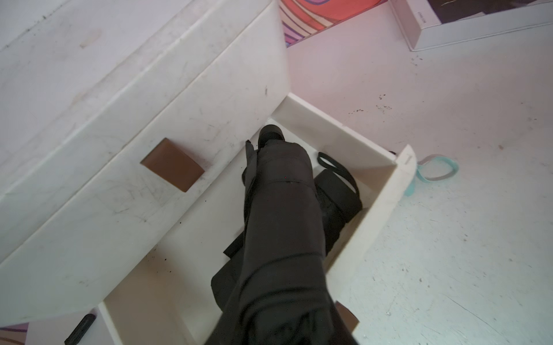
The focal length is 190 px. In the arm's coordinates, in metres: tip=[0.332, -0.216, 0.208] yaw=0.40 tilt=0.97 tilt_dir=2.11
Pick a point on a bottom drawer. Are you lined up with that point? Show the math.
Bottom drawer: at (162, 308)
Spot straight below the gripper: (305, 278)
Error right in the picture ≈ -0.137 m
Error up in the picture ≈ -0.024 m
Picture right, in the arm's axes = (cos(yaw), sin(yaw)) = (cos(0.40), sin(0.40)) = (0.921, 0.389)
Picture up, in the arm's axes = (-sin(yaw), cos(yaw)) = (-0.389, 0.921)
Move = error right × picture right + error up × picture up = -0.137 × (0.921, 0.389) + (-0.024) × (-0.389, 0.921) = (-0.117, -0.075) m
New position = tip + move = (0.332, -0.216) + (-0.117, -0.075) = (0.215, -0.291) m
Length of the move = √((-0.117)² + (-0.075)²) = 0.139 m
Lined up (within 0.02 m)? 0.139 ≥ 0.02, so no
